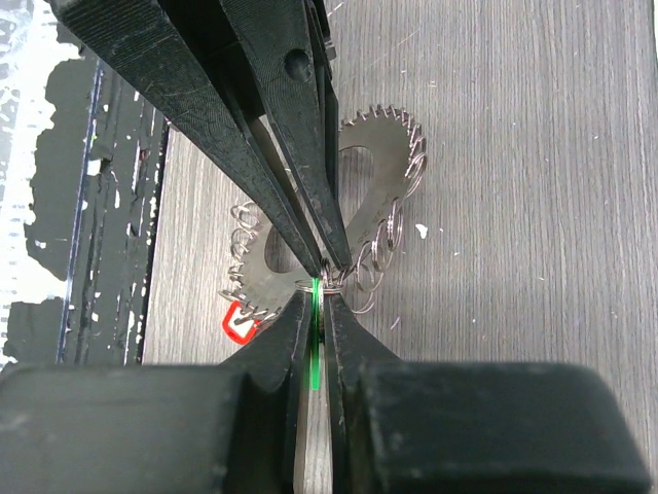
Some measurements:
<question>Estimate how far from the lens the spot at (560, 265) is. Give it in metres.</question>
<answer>0.260 m</answer>
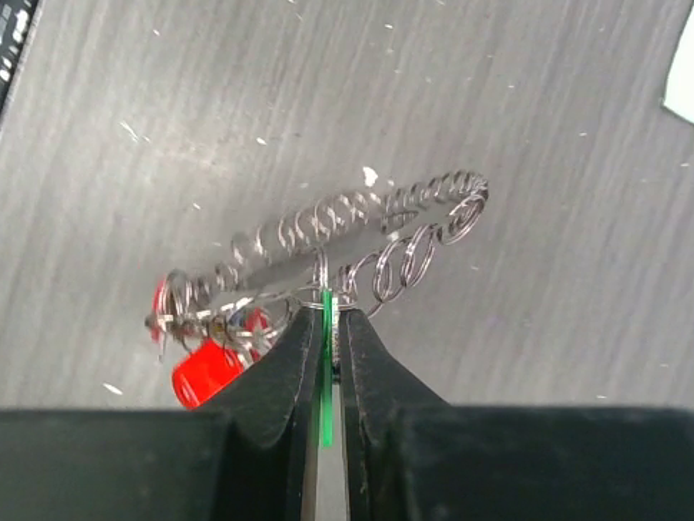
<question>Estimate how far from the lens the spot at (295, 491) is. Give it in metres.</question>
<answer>0.075 m</answer>
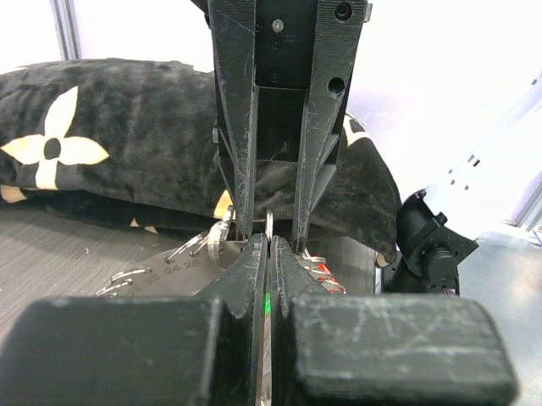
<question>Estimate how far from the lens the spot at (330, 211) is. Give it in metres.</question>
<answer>0.366 m</answer>
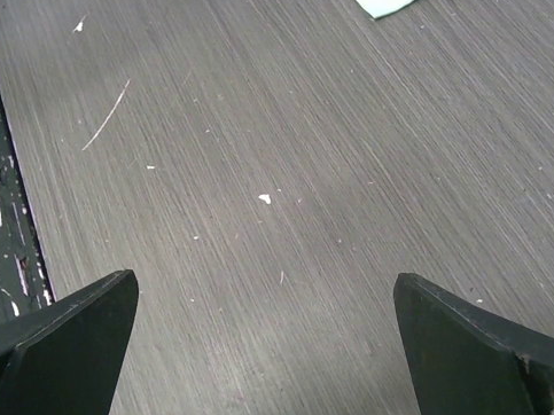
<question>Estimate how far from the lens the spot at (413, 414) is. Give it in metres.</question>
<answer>0.286 m</answer>
